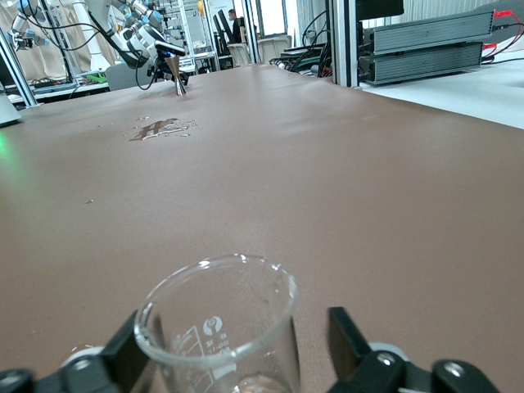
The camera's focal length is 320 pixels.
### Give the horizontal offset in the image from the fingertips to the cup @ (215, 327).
About 1.3 centimetres left, I think.

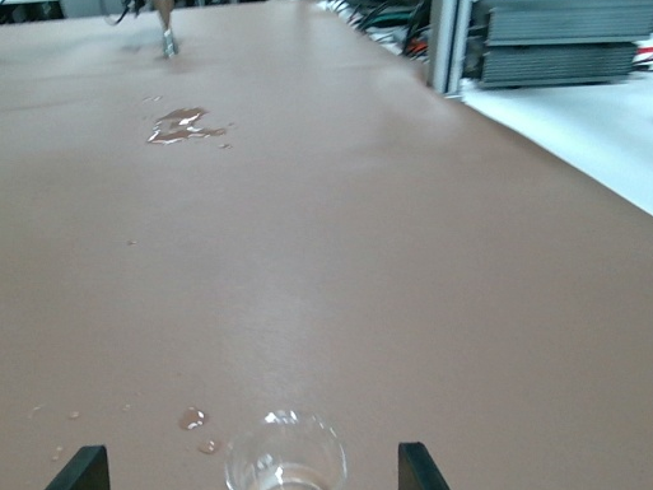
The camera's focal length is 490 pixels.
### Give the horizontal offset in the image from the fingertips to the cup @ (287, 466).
About 1.1 centimetres right, I think.

